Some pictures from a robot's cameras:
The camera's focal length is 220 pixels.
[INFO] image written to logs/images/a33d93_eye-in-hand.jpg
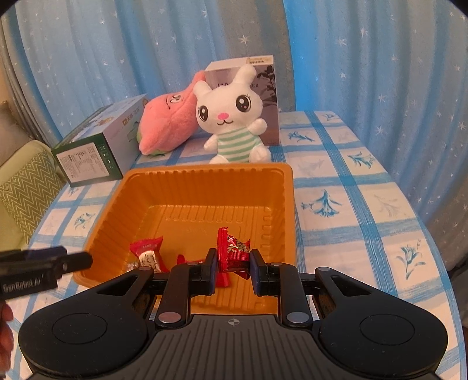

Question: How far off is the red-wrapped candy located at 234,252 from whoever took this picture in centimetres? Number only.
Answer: 13.6

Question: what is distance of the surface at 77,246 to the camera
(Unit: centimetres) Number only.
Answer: 34.4

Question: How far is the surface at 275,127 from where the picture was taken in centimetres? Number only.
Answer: 43.4

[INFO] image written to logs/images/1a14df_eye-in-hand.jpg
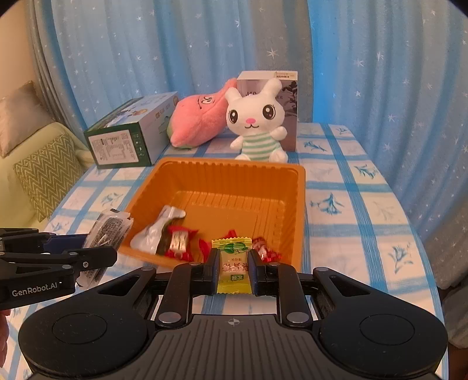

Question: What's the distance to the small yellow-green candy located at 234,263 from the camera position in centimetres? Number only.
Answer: 13.8

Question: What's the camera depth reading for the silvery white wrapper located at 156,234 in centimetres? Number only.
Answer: 33.1

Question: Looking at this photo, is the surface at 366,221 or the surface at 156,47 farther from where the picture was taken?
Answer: surface at 156,47

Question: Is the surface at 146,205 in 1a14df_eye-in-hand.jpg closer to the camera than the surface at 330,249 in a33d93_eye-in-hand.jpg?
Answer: No

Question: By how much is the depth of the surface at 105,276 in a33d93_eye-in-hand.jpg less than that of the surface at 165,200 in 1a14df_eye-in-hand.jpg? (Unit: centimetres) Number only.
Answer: 14.5

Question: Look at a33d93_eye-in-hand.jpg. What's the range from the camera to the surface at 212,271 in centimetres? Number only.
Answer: 9.8

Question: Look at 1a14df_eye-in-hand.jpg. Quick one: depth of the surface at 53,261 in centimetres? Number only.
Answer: 10.9

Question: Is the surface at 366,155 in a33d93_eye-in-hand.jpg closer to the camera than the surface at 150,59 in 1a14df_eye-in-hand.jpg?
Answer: Yes

